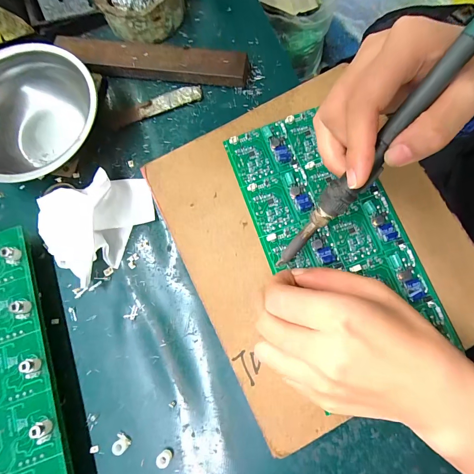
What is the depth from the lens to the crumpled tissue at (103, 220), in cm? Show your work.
Edges: (47, 251), (148, 186)
Actual size parallel to the image plane ≈ 10.6 cm
Apparent size = sqrt((148 - 47)^2 + (251 - 186)^2) = 120 px
Focal length ≈ 300 px
Depth = focal length * actual size / apparent size = 300 * 10.6 / 120 = 26.5 cm
